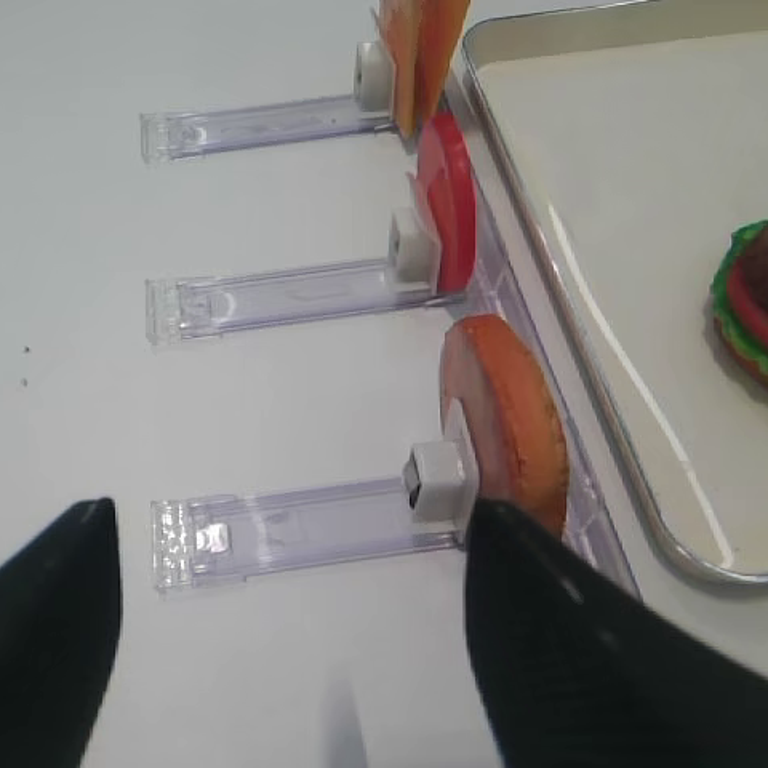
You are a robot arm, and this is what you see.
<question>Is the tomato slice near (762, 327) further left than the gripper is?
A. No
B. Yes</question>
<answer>A</answer>
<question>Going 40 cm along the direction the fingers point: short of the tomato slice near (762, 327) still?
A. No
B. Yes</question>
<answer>A</answer>
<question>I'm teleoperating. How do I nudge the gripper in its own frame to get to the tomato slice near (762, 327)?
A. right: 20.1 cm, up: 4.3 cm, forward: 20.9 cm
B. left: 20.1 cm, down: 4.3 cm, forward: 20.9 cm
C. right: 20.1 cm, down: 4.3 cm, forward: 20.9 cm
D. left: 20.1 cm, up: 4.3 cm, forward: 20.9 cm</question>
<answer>C</answer>
